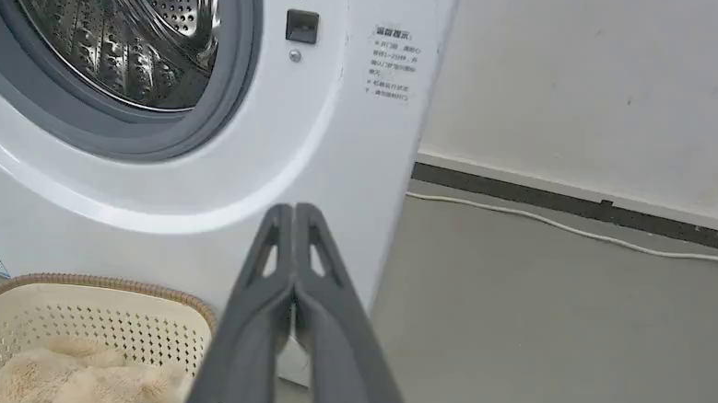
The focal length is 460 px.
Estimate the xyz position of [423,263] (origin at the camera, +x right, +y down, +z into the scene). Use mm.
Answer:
(119, 114, 873)

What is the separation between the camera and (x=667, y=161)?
951 mm

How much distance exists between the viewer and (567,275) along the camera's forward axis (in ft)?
2.93

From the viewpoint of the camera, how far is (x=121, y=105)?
0.52 meters

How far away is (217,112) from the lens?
0.40 meters

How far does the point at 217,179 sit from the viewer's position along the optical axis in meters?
0.45

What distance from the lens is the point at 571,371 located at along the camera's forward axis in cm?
73.5

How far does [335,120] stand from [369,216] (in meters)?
0.10

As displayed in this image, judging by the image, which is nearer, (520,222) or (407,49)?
(407,49)

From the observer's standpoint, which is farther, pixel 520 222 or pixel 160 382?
pixel 520 222

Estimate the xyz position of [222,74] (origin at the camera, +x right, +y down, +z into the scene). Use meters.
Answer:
(-0.114, -0.108, 0.377)

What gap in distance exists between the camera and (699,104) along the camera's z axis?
2.921 ft

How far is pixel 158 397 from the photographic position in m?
0.48

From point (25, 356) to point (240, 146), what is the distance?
0.38 metres

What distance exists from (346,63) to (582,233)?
2.653ft

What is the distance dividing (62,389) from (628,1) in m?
1.01

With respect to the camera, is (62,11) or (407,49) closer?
(407,49)

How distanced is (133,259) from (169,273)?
5.0 centimetres

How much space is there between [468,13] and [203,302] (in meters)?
0.71

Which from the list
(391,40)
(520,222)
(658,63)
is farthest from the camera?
(520,222)

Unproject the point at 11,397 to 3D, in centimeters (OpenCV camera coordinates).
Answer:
(-37.7, 21.4, 43.3)

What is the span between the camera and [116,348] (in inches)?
22.95

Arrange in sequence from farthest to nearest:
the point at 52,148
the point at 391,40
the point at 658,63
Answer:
the point at 658,63 → the point at 52,148 → the point at 391,40
